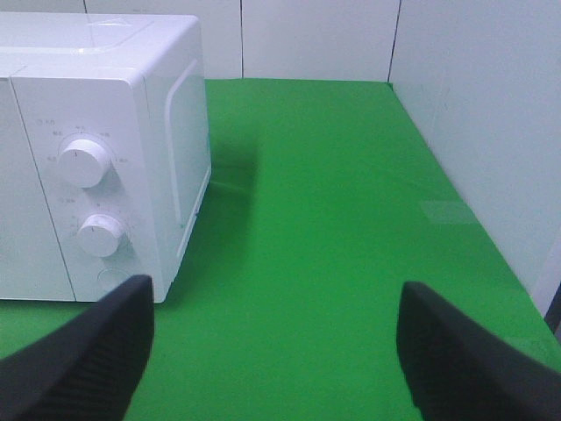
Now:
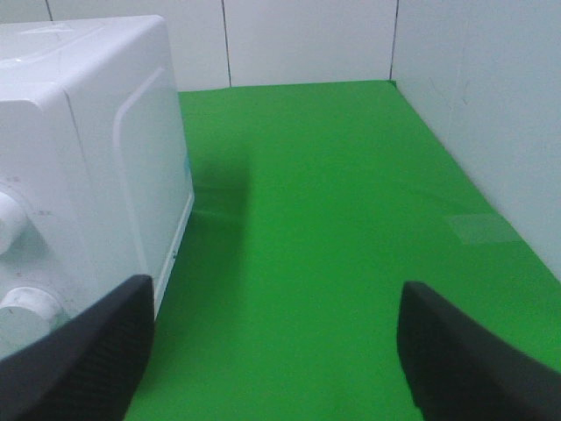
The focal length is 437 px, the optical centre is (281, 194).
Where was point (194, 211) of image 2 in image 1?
[211, 182]
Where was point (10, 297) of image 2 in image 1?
[92, 220]
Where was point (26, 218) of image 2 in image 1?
[110, 163]
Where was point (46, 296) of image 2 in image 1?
[115, 222]
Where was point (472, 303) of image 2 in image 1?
[431, 265]
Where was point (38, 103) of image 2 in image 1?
[129, 82]
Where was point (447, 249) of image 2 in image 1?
[417, 225]
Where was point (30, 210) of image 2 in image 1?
[113, 158]
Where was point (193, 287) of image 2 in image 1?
[210, 239]
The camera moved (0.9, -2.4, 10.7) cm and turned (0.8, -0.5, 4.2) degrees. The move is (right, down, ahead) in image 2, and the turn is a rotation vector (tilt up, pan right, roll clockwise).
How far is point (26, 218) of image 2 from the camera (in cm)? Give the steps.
Match in image 1: (110, 163)
Lens distortion: small
Without the rotation = (110, 163) rotated by (-0.8, 0.5, -4.2) degrees = (113, 182)
Disparity in x = 113 - 26 = 87 px
Pixels from centre = 113 - 281 = -168 px
Depth = (focal length × move right - pixels from centre × move ahead) / disparity = (437 × 0.9 - (-168) × 10.7) / 87 = (393.3 - (-1797.6)) / 87 = 2190.9 / 87 = 25.2 cm
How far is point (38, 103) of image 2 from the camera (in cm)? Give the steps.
Match in image 1: (129, 82)
Lens distortion: small
Without the rotation = (129, 82) rotated by (-0.8, 0.5, -4.2) degrees = (126, 100)
Disparity in x = 126 - 38 = 88 px
Pixels from centre = 126 - 281 = -155 px
Depth = (focal length × move right - pixels from centre × move ahead) / disparity = (437 × 0.9 - (-155) × 10.7) / 88 = (393.3 - (-1658.5)) / 88 = 2051.8 / 88 = 23.3 cm
